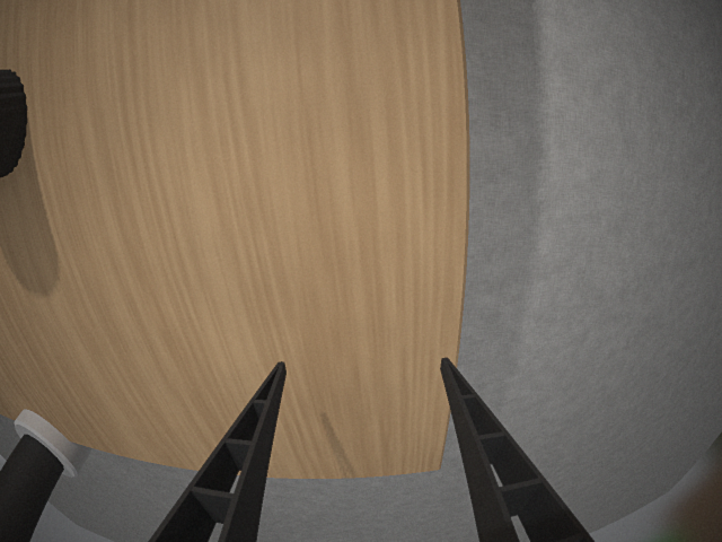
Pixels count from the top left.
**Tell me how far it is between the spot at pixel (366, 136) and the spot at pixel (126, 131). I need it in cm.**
They're about 9.7 cm apart.

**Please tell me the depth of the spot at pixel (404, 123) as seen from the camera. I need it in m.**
Depth: 0.108 m.

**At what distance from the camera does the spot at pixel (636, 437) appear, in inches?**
56.6 in, roughly.

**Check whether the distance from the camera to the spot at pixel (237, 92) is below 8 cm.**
no

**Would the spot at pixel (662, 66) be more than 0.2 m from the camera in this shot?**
yes

